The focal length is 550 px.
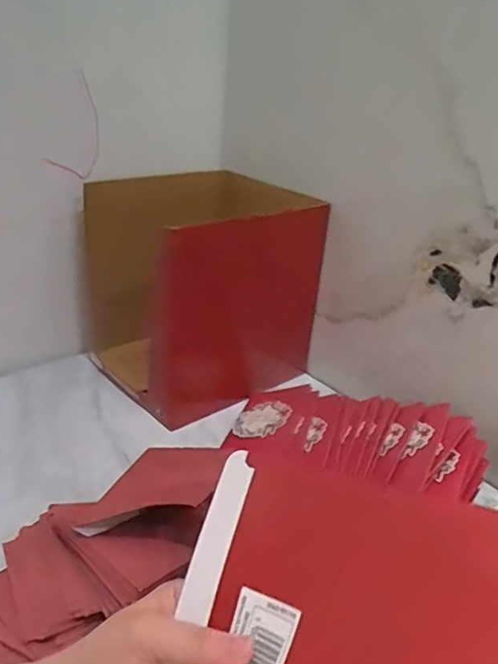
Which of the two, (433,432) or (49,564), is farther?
(433,432)

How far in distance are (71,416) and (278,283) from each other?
11.58 inches

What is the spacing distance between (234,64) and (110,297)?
0.382 m

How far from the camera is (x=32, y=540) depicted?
42.1 cm

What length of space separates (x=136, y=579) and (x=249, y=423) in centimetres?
26.2

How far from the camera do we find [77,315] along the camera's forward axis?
692mm

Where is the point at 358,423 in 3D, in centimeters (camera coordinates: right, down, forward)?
(11.9, 10.0, 59.4)

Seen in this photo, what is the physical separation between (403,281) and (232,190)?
278mm

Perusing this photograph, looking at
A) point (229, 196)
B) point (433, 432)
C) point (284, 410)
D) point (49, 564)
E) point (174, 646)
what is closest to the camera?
point (174, 646)

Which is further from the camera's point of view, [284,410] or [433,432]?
[284,410]

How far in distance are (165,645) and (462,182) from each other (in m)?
0.478

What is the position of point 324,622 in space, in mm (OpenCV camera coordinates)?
(38, 147, 277)

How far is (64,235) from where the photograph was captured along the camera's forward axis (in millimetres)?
736

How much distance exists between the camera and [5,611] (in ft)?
1.252

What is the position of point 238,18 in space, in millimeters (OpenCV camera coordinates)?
(-14, -422, 738)

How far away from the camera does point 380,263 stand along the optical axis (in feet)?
2.072

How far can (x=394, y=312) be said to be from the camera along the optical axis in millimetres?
640

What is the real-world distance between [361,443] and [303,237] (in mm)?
257

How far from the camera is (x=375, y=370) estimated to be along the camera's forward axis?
0.684 metres

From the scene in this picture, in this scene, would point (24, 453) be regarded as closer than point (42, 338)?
Yes

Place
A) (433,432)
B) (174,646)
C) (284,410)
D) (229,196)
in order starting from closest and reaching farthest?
(174,646), (433,432), (284,410), (229,196)

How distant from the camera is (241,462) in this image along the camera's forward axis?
336 millimetres

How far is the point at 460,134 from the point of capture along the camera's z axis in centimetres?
52.8
